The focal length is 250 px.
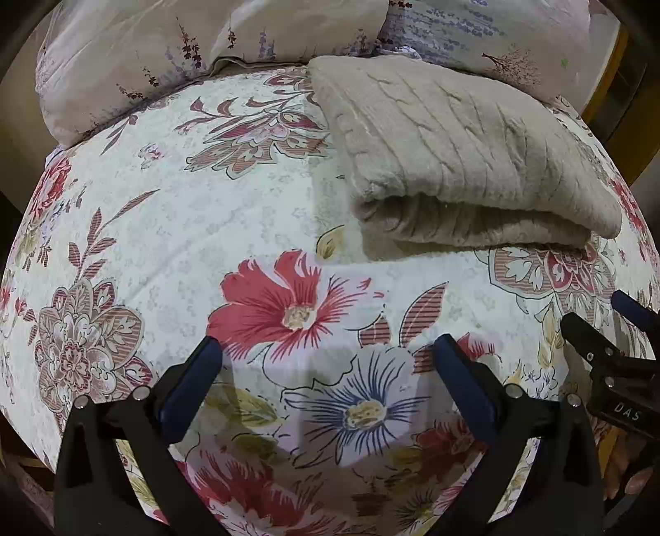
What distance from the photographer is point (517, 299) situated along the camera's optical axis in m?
0.11

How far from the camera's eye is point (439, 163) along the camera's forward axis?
8.4 cm

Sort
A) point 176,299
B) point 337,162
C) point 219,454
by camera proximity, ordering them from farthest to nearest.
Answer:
point 337,162 → point 176,299 → point 219,454

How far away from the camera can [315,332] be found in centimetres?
10.5

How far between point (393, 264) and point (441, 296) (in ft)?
0.09

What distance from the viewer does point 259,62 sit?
212 millimetres

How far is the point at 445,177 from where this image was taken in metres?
0.09

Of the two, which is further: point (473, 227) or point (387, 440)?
point (473, 227)

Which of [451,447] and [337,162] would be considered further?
[337,162]

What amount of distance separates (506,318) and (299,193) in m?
0.13

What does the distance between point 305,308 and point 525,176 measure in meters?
0.13

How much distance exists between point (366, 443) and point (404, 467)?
22mm

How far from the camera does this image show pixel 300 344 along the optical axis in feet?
0.34

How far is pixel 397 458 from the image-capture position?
8.2 cm

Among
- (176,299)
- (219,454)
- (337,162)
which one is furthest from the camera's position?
(337,162)

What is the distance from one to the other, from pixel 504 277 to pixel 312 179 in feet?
0.40

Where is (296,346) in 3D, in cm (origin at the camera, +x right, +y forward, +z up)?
(-1.3, 10.3, -3.2)

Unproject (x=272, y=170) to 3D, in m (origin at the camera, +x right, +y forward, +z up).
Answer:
(-0.033, 0.144, 0.060)

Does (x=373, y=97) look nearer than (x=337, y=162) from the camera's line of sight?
Yes

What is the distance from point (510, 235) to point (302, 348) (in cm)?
12.6

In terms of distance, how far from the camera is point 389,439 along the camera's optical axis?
8.6cm

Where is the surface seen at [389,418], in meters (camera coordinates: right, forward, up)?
(0.025, 0.090, -0.062)

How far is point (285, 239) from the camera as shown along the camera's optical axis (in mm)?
123
